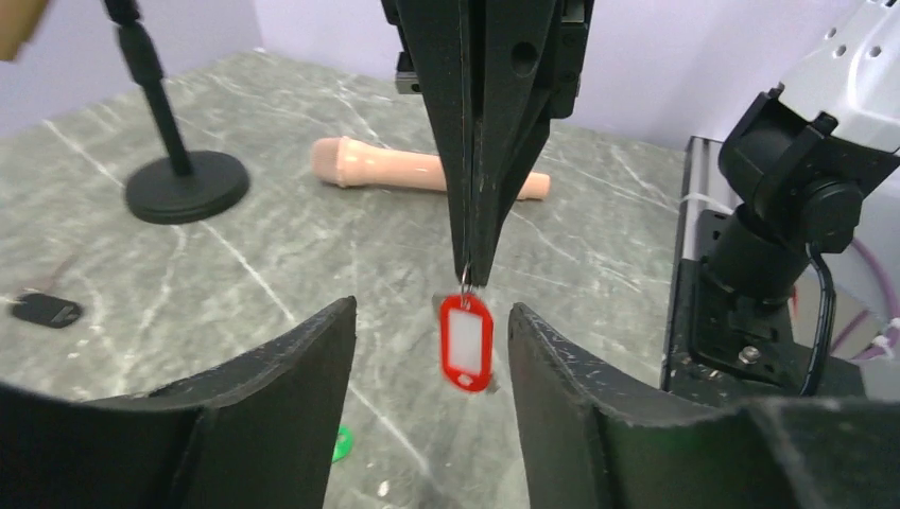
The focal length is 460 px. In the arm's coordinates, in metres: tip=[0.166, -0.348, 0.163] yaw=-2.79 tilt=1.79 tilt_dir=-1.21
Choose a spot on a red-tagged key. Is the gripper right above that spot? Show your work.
Red-tagged key: at (466, 341)
Going straight down, the gripper lands: below the picture
Offset right in the picture ≈ 0.014 m
Offset up in the picture ≈ 0.013 m
Picture right, in the arm's axes = (cos(yaw), sin(yaw)) = (cos(-2.79), sin(-2.79)) = (-0.939, -0.344)
Picture up, in the arm's axes = (-sin(yaw), cos(yaw)) = (0.344, -0.939)
Move = offset right × picture right + offset up × picture up = 0.014 × (-0.939, -0.344) + 0.013 × (0.344, -0.939) = (-0.009, -0.017) m
New position = tip + move = (0.166, -0.348) + (-0.009, -0.017) = (0.157, -0.365) m
Distance to move = √((-0.009)² + (-0.017)²) = 0.019 m
Lined up (within 0.02 m)? 0.019 < 0.02, so yes
